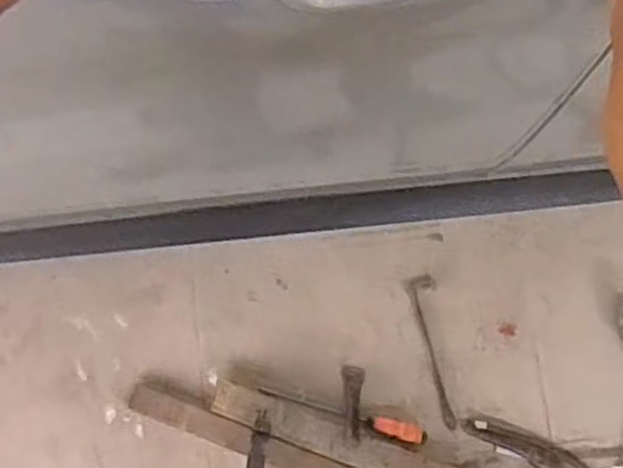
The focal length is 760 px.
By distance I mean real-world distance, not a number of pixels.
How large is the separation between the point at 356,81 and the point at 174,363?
0.57 metres

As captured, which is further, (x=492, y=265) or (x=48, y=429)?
(x=492, y=265)

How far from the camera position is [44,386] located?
1267mm

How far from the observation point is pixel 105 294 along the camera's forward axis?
4.248 ft

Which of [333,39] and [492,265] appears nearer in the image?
[333,39]

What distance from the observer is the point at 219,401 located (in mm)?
1254

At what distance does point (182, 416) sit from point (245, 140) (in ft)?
1.58

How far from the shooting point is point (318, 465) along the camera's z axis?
1244mm

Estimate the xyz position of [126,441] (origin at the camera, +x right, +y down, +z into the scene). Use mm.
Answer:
(-312, 347, 1262)

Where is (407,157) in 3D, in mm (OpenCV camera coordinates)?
(170, -136, 1348)

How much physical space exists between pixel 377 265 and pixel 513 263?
258mm

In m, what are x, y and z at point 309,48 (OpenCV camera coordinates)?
(-0.004, -0.304, 1.248)

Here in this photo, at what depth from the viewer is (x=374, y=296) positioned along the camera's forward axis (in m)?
1.34

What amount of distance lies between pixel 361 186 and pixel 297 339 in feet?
1.38

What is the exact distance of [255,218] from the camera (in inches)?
43.55

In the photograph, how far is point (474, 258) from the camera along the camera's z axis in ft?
4.53

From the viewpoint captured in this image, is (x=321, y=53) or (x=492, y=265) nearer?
(x=321, y=53)

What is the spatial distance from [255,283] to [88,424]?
368mm

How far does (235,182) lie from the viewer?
4.245ft

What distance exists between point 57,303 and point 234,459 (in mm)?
403

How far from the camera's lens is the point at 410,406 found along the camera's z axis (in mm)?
1289
